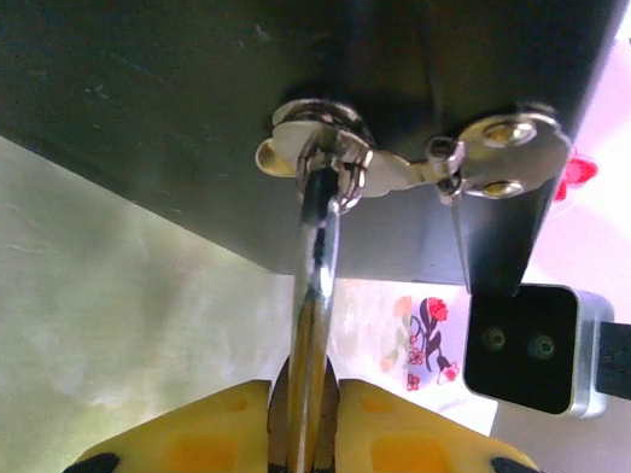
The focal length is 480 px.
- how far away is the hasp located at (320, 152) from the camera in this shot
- Approx. 0.060 meters
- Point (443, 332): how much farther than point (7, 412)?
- Approx. 0.503 meters
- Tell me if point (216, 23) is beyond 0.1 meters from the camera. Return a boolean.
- False
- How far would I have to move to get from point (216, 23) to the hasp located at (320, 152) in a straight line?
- Approx. 0.021 meters
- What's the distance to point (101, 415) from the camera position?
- Approx. 0.100 meters
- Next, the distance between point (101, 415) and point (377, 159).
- Approx. 0.082 meters
